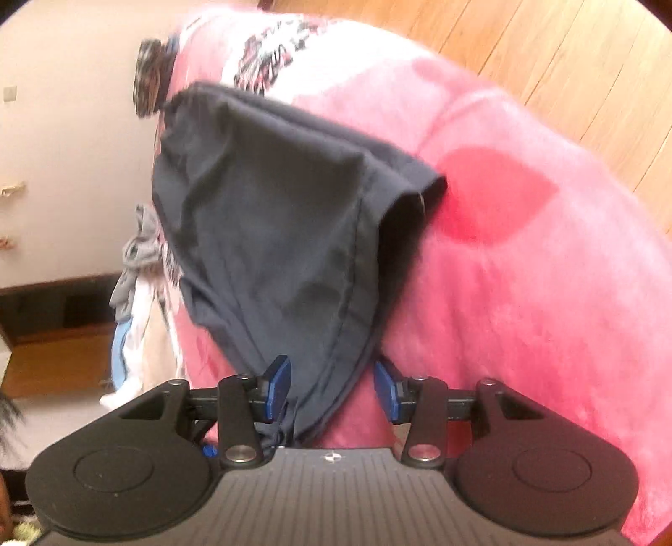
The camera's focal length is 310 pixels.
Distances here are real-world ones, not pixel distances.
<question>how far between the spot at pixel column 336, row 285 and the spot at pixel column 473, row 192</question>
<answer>8.1 cm.</answer>
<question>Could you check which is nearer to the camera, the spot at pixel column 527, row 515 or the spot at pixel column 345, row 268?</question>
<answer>The spot at pixel column 527, row 515.</answer>
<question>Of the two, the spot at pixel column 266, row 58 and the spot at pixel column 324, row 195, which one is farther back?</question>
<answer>The spot at pixel column 266, row 58.</answer>
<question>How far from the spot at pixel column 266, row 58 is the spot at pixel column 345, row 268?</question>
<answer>19.7 cm.</answer>
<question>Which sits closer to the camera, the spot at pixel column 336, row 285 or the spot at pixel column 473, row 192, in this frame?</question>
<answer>The spot at pixel column 473, row 192.</answer>
